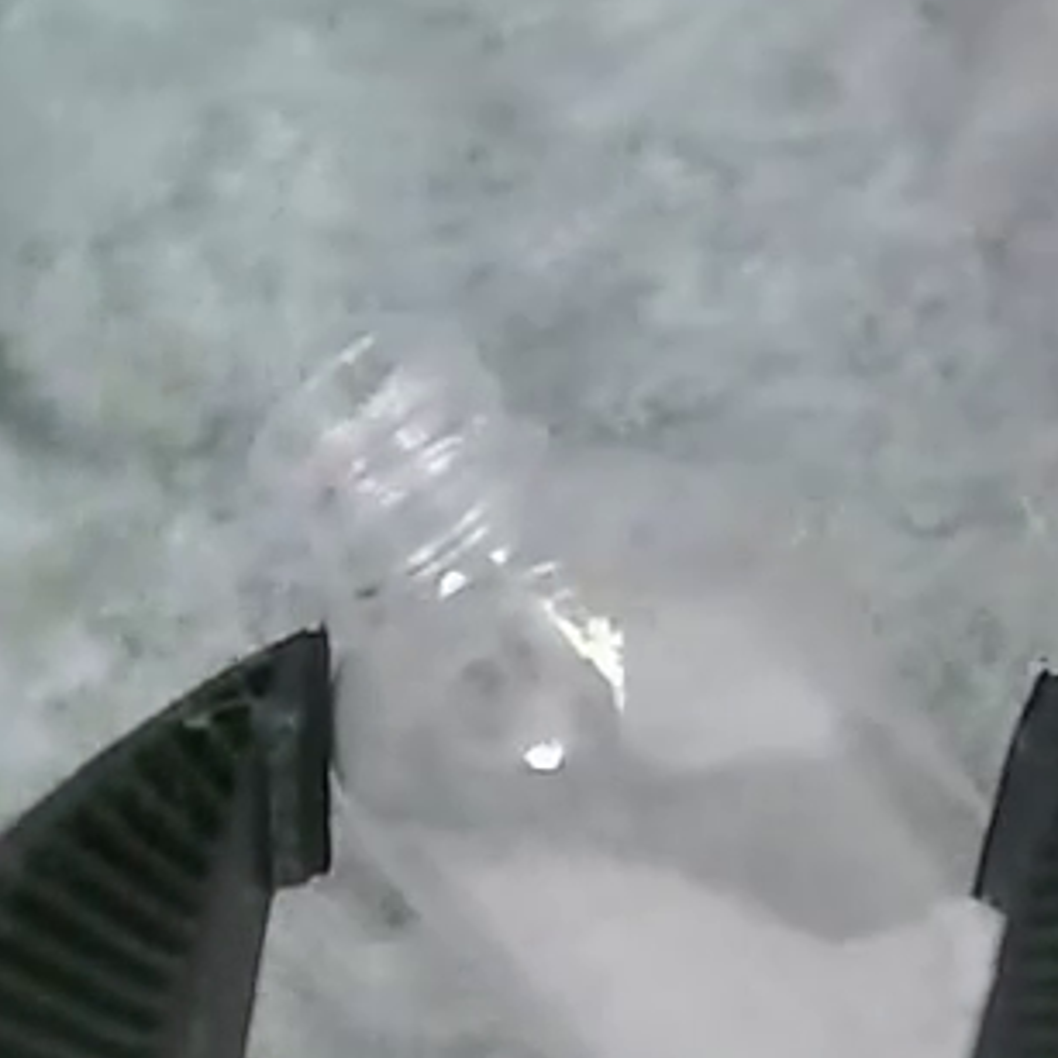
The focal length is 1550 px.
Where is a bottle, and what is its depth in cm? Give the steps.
Pixel: (632, 770)
Edges: (465, 956), (832, 606)
Apparent size = √((832 − 465)² + (956 − 606)²) = 507 px
Physical size ≈ 4.8 cm
Depth = focal length × physical size / apparent size = 1550 × 4.8 / 507 = 14.7 cm
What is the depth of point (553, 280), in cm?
13.4
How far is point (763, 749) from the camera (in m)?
0.14
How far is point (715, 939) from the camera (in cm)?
14.1
